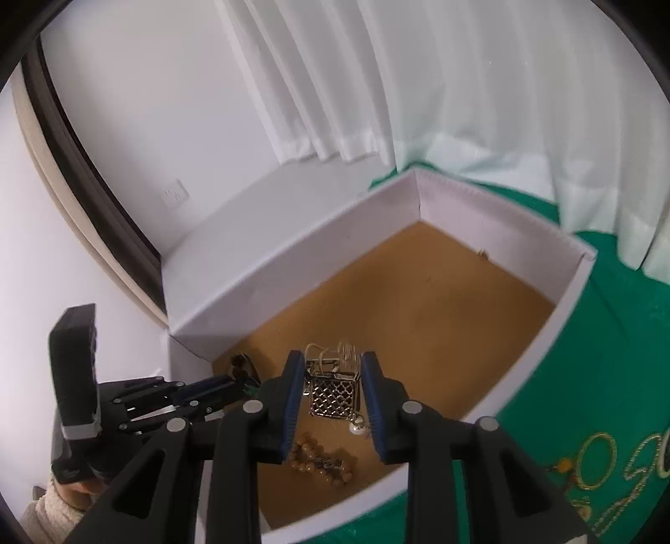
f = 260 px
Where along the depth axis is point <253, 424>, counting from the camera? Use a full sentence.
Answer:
The distance from the camera to point <253, 424> is 6.6 cm.
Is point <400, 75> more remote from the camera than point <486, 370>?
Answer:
Yep
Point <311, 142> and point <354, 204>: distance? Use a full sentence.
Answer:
The vector from point <311, 142> to point <354, 204> has a length of 63.0 cm.
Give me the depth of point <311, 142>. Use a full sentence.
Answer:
The picture puts point <311, 142> at a depth of 81.9 cm.
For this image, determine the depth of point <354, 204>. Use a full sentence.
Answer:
Measured from the camera, point <354, 204> is 35.2 cm away.
